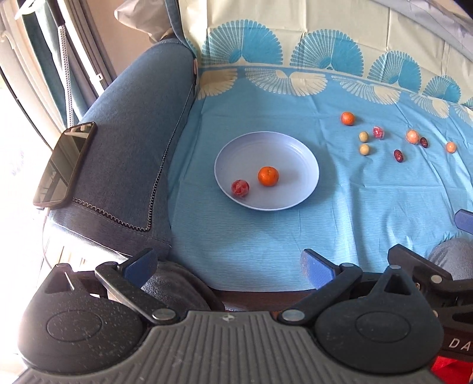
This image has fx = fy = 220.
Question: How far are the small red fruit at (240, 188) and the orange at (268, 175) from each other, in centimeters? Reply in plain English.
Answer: distance from the small red fruit at (240, 188) to the orange at (268, 175) is roughly 5.7 centimetres

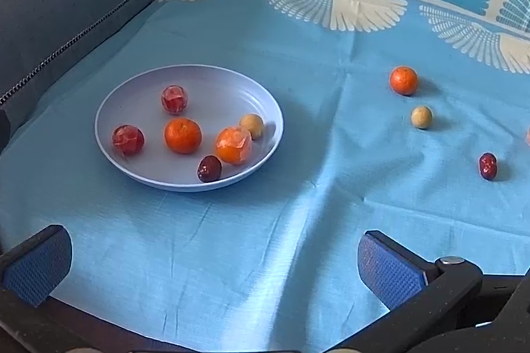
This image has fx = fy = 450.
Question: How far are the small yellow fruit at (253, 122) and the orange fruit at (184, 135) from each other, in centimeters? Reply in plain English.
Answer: distance from the small yellow fruit at (253, 122) to the orange fruit at (184, 135) is roughly 7.6 centimetres

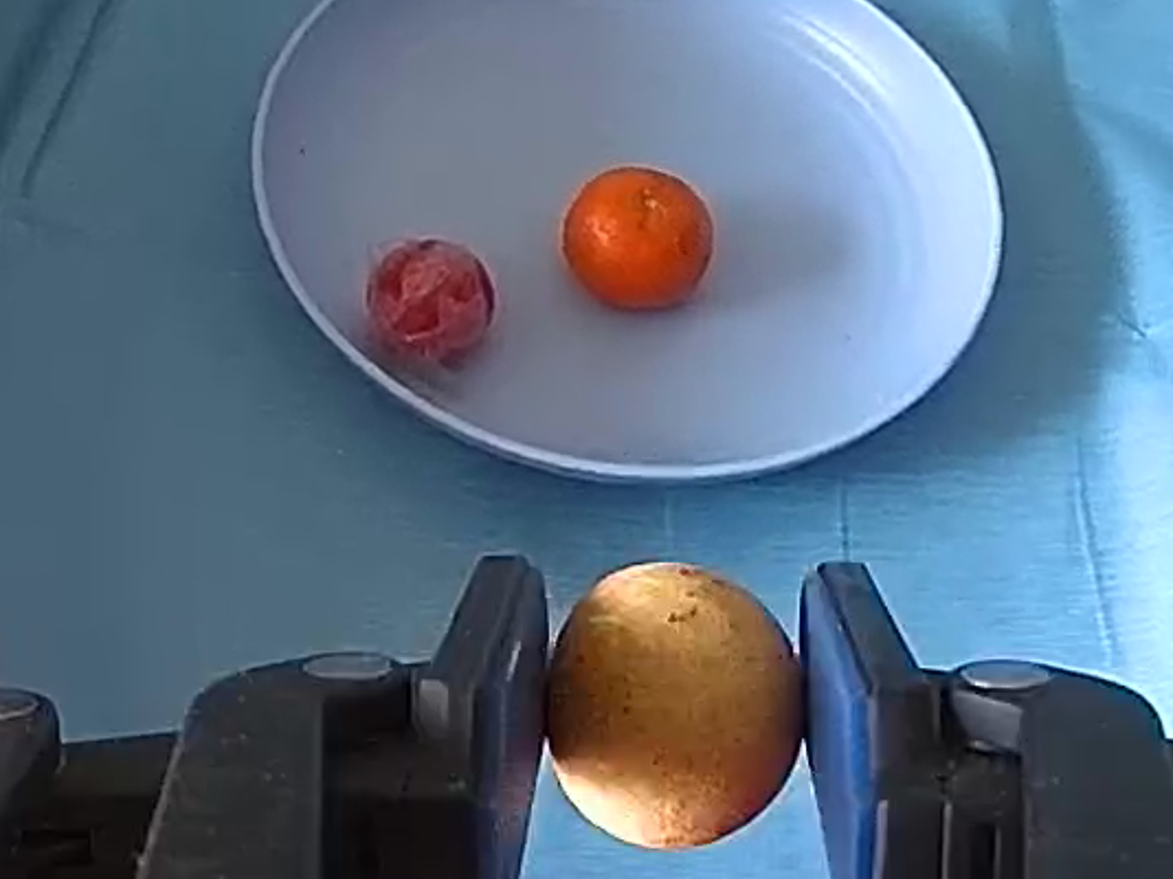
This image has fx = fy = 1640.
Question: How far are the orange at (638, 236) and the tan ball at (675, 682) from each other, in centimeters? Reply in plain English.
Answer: distance from the orange at (638, 236) to the tan ball at (675, 682) is roughly 28.5 centimetres

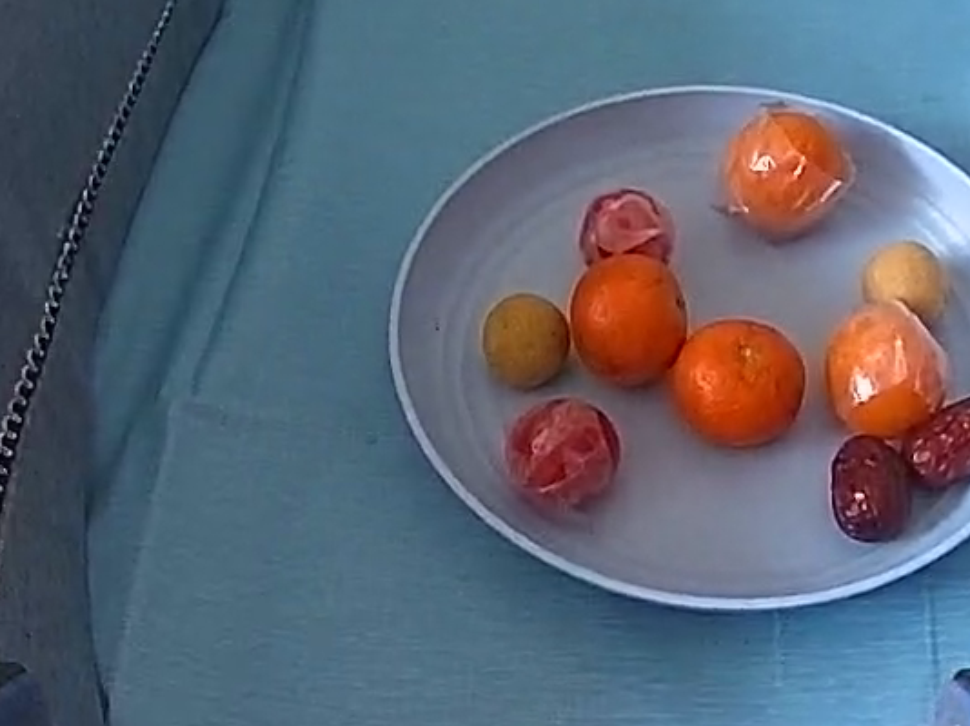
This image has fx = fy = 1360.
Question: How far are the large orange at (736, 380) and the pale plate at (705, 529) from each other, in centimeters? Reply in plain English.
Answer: distance from the large orange at (736, 380) to the pale plate at (705, 529) is roughly 4.2 centimetres

